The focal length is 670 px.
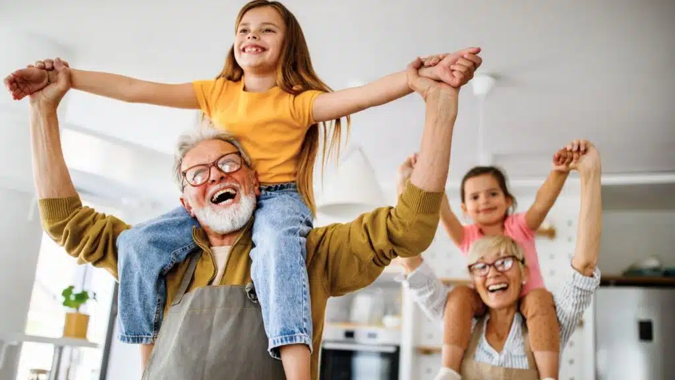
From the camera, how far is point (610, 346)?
4875 millimetres

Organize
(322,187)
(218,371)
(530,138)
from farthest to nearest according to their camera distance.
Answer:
(530,138), (322,187), (218,371)

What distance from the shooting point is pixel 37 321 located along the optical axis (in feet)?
17.0

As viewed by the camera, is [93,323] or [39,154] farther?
[93,323]

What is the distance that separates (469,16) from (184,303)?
2.14 metres

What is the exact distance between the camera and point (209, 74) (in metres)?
3.71

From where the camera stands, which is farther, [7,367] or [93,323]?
[93,323]

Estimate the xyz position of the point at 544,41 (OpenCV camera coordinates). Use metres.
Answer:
(0.96, -0.69, 3.11)

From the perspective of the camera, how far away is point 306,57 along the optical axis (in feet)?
4.59

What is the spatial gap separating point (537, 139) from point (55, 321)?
391 cm

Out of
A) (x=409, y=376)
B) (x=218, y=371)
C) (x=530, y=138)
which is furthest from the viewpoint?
(x=409, y=376)

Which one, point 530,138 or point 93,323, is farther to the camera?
point 93,323

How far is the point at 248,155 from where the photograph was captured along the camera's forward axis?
1.35 metres

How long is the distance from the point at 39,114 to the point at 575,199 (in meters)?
4.62

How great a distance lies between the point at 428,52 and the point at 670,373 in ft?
10.2

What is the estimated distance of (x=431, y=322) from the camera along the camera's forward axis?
5242 mm

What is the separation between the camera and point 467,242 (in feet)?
7.74

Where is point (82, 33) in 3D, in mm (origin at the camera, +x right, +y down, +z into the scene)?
(-1287, -788, 3363)

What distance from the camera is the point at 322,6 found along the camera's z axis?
2926 millimetres

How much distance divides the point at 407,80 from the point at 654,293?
4427 mm

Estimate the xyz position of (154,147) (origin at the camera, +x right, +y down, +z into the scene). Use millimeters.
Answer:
(-1440, -335, 5238)

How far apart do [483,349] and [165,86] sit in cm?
118

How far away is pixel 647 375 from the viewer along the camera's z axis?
4762 mm
